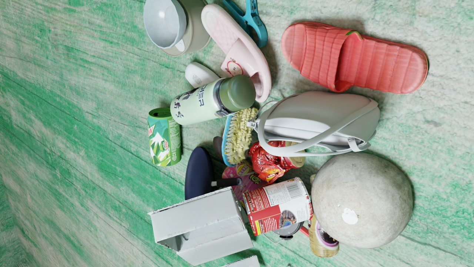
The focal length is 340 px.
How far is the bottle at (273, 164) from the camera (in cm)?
69.6
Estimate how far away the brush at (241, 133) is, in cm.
72.7
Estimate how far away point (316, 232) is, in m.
0.664
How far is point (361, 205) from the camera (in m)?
0.554
